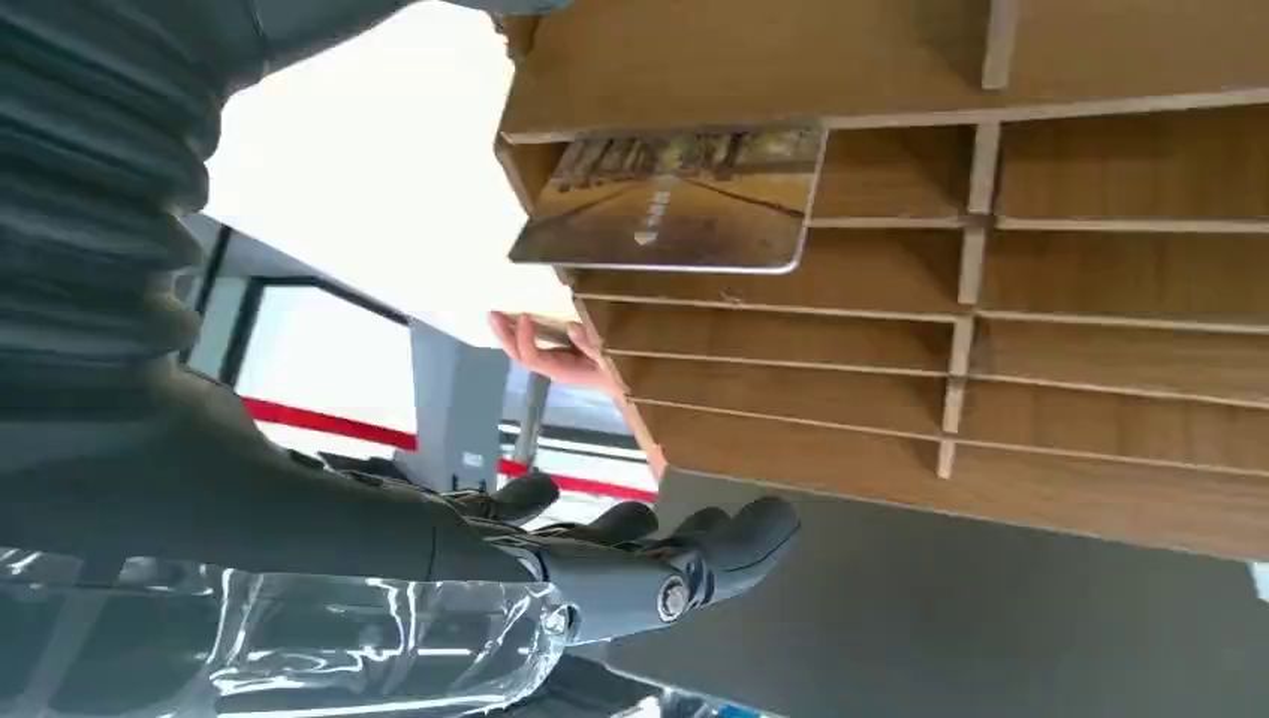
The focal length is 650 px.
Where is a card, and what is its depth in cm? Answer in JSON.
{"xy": [675, 202], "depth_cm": 12.0}
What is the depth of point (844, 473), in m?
0.214
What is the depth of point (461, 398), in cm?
148.7
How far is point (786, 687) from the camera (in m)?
0.279
